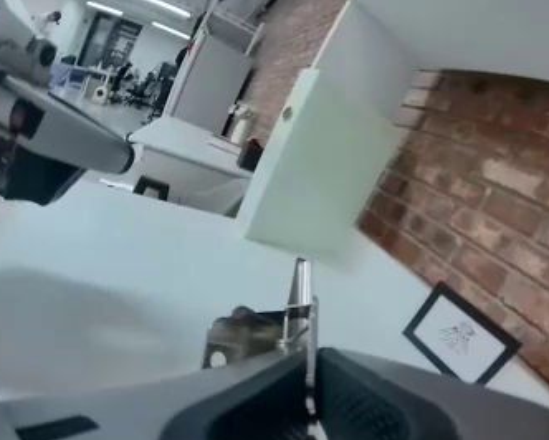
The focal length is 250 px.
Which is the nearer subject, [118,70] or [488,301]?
[488,301]

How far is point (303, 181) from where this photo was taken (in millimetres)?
455

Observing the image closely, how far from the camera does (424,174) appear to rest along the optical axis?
0.500 metres

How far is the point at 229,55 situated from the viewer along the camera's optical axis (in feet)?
6.862

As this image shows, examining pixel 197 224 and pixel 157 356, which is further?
pixel 197 224

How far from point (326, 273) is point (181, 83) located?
2291 mm

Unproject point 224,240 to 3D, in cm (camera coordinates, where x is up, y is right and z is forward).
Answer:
(-3.6, -9.0, 44.1)

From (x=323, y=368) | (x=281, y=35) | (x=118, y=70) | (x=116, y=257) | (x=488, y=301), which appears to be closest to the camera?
(x=323, y=368)

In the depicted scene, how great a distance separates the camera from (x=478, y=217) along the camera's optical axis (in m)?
0.369

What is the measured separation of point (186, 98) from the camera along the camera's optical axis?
2.141 m

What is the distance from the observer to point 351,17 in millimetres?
390

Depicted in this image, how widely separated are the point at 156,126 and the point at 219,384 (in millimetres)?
1445

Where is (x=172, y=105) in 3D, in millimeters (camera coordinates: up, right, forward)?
(1029, -945, 2122)

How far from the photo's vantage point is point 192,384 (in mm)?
72

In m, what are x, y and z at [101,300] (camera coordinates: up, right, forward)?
(-0.079, -0.179, 0.229)

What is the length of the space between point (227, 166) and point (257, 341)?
3.462ft

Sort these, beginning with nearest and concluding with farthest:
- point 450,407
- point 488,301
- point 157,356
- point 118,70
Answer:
point 450,407 < point 157,356 < point 488,301 < point 118,70

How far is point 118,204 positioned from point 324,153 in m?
0.374

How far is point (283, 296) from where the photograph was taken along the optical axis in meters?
0.356

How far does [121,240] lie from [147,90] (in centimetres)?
578.8

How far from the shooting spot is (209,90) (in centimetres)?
217.7

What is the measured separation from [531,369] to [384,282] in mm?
309

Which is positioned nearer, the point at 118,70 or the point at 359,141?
the point at 359,141
